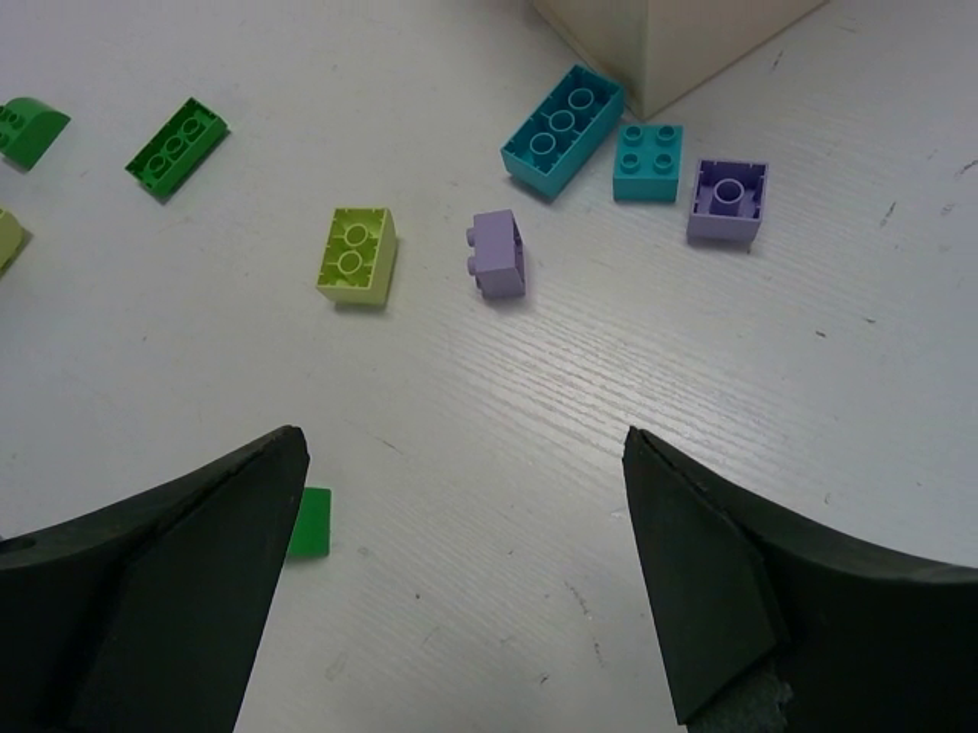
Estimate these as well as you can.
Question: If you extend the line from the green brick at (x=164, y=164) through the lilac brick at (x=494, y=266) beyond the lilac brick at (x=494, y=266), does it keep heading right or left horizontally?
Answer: right

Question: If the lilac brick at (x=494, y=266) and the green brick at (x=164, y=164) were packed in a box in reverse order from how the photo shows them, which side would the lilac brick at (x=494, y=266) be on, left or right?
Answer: left

